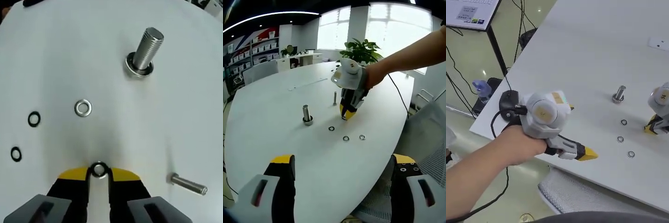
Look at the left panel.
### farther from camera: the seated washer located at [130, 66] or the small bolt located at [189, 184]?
The seated washer.

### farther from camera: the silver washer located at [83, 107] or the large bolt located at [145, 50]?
The silver washer.

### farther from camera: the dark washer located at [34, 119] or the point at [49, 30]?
The point at [49, 30].

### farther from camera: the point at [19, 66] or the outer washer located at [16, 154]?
The point at [19, 66].

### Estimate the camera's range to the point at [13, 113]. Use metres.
0.122 metres.

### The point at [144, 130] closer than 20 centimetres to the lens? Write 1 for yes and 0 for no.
1

